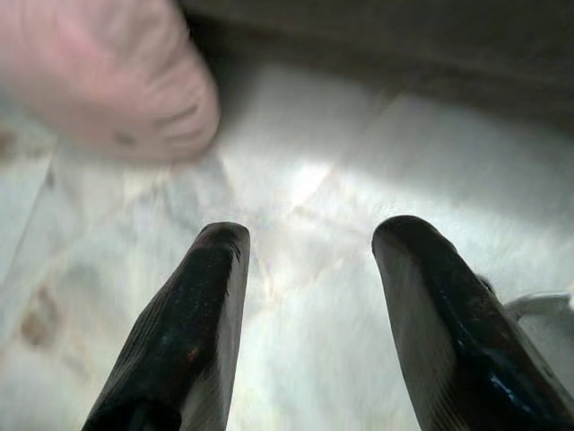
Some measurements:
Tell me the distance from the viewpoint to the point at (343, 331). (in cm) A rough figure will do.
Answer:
The camera is 60 cm from the point at (343, 331).
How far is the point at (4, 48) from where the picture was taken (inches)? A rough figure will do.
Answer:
About 18 in.
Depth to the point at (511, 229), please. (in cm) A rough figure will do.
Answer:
57 cm or so.
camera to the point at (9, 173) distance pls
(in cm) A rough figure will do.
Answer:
83 cm from the camera.
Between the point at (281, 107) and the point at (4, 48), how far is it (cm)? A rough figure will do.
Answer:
The distance is about 43 cm.
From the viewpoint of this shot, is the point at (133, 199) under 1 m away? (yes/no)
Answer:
Yes
